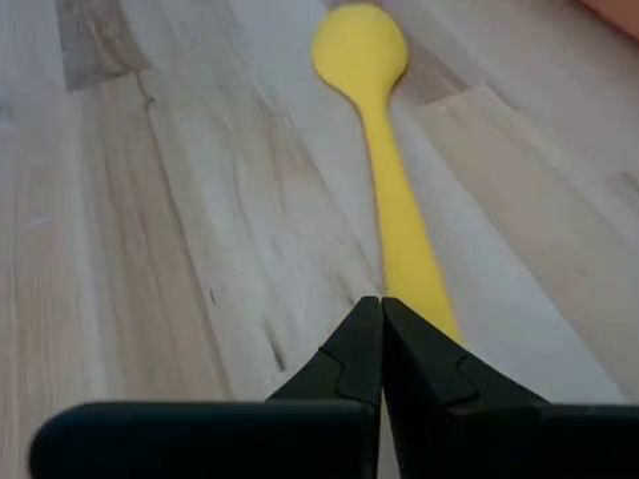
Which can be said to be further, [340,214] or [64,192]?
[64,192]

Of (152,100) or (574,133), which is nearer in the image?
(574,133)

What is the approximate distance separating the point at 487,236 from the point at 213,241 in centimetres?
9.3

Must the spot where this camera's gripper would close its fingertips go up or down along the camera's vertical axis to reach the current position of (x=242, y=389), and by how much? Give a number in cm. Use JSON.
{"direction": "down", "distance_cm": 2.4}

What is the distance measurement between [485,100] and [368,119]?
0.050 meters

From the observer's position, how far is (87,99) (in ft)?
0.668

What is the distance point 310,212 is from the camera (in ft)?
0.508

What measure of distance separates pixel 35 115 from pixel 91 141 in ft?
0.124

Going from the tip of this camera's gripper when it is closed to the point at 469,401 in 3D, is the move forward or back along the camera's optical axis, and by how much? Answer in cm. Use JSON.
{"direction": "back", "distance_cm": 5.1}

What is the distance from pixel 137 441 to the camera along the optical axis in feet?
0.118

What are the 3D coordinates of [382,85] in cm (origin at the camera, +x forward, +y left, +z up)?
(18.0, -2.7, 6.4)

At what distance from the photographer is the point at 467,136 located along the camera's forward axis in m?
0.166

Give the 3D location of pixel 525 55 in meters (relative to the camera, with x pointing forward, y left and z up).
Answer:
(0.187, -0.091, 0.082)

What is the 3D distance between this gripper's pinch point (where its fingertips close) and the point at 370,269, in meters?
0.033

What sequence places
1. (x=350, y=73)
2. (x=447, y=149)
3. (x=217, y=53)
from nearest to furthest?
(x=447, y=149) → (x=350, y=73) → (x=217, y=53)

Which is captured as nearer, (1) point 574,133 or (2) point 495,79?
(1) point 574,133

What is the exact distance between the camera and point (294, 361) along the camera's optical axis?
127 millimetres

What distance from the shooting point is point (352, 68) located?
0.613 feet

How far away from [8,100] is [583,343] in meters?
0.256

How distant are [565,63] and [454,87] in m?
0.050

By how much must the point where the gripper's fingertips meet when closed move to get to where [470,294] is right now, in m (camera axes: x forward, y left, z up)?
(0.023, -0.030, 0.002)

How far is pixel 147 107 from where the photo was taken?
196mm

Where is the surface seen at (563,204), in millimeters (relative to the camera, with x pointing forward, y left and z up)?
(144, -84, 12)

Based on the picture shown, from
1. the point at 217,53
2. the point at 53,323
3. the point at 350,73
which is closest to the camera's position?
the point at 53,323

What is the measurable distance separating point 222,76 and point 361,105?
0.228ft

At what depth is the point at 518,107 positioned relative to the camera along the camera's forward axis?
0.171 meters

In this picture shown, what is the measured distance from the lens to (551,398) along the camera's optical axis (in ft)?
0.369
